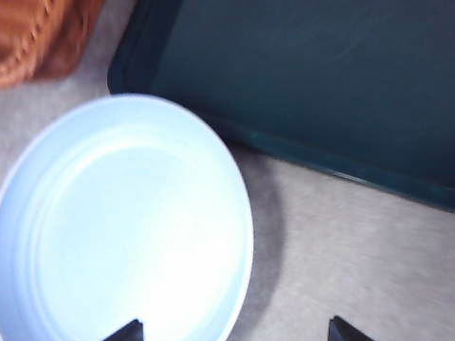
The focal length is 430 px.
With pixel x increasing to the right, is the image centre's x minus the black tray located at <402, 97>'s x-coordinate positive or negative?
Negative.
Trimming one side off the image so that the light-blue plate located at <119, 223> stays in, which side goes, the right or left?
Right.
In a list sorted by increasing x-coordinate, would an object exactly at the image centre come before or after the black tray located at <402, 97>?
Before.
